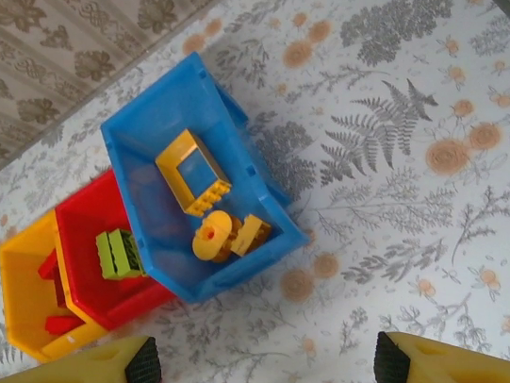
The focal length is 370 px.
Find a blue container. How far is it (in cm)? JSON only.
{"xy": [187, 99], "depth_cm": 45.9}
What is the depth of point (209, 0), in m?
0.592
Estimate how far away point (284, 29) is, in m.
0.513
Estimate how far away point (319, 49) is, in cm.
48.4
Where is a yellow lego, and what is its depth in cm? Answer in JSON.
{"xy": [187, 143], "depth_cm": 50.5}
